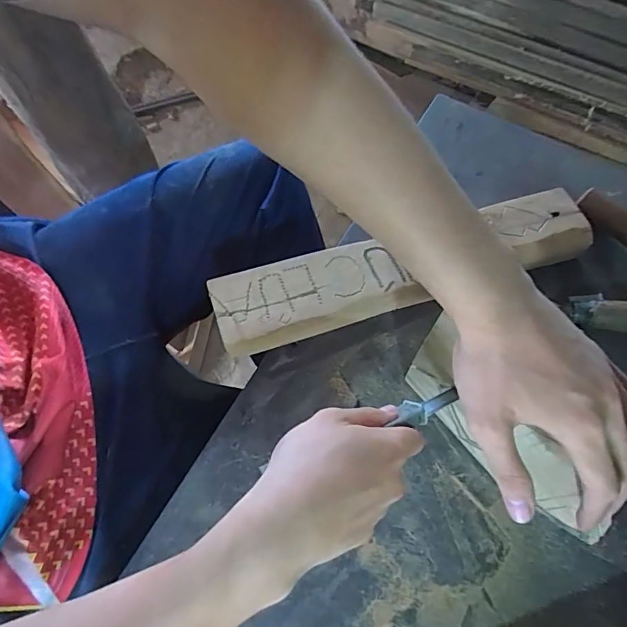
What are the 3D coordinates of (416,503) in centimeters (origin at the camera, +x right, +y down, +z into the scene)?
(8.8, 16.2, 38.0)

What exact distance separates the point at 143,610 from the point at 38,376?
0.785 ft

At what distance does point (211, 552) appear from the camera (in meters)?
0.23

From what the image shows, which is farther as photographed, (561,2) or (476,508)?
(561,2)

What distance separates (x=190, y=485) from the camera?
381 millimetres

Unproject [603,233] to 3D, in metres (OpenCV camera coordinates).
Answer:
(0.318, -0.088, 0.490)

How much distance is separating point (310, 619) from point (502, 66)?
1272 mm

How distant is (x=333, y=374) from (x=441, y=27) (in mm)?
1162

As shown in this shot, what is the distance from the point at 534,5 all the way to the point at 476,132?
795 millimetres

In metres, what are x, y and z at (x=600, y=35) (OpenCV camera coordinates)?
(0.682, -0.661, 1.064)

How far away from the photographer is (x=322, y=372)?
0.43m

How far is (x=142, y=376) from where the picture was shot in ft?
1.49

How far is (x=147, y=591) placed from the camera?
0.754 ft

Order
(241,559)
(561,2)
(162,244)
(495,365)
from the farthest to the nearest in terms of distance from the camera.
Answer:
(561,2) → (162,244) → (495,365) → (241,559)

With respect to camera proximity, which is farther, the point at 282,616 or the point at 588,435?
the point at 282,616

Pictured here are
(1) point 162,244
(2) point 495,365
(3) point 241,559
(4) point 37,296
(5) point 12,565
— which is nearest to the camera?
(3) point 241,559

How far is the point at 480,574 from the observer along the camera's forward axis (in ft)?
1.18

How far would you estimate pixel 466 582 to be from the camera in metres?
0.36

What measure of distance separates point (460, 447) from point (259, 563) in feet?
0.77

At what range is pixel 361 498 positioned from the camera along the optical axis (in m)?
0.26

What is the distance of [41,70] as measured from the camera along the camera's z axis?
2.465 feet

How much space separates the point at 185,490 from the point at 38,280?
0.24 metres

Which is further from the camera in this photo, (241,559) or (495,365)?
(495,365)
